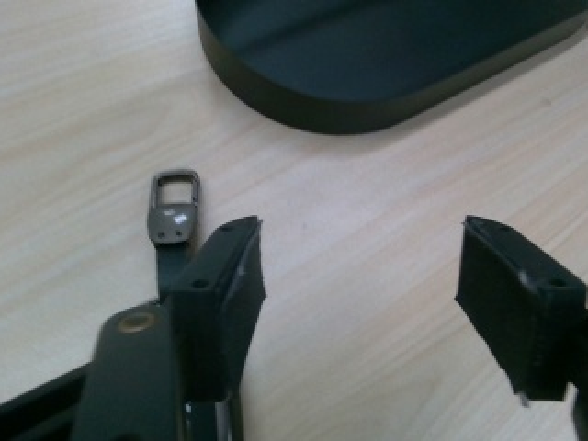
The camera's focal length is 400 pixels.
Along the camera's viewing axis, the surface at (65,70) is 8 in out.
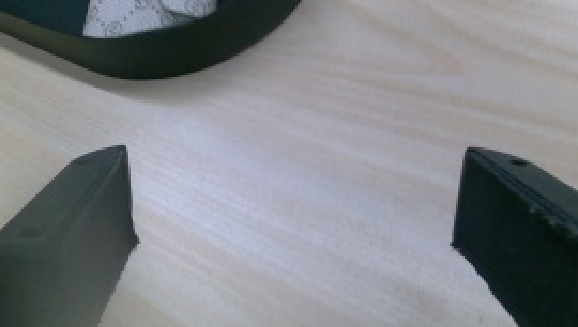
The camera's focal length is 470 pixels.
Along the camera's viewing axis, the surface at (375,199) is 7 in out.
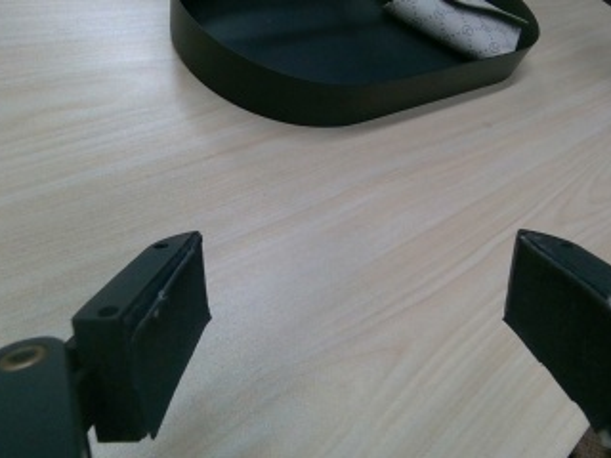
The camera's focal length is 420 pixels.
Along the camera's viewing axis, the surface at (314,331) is 6 in out.
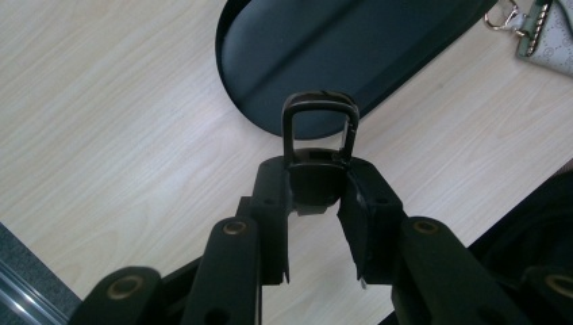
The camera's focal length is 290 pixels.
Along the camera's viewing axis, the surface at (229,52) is 11 in out.
